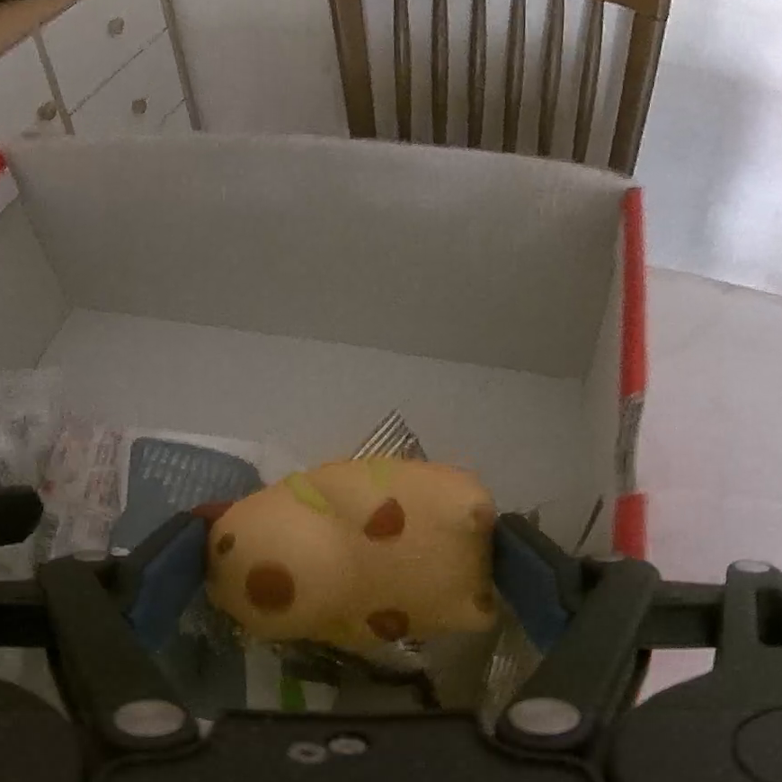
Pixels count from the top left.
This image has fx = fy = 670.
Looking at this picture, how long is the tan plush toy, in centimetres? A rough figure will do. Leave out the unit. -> 6
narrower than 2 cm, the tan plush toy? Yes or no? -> No
